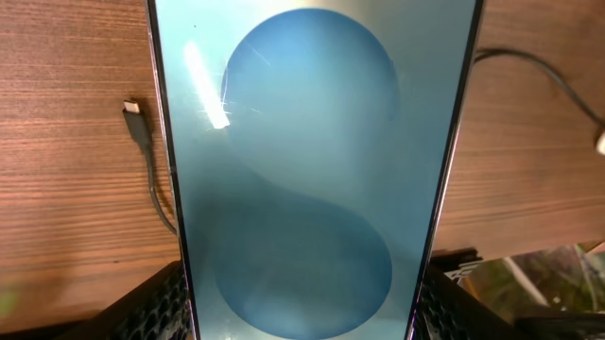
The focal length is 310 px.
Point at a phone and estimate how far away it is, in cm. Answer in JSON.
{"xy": [309, 86], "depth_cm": 6.8}
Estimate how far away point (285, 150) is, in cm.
7.4
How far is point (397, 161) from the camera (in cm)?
7.5
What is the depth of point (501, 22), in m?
0.197
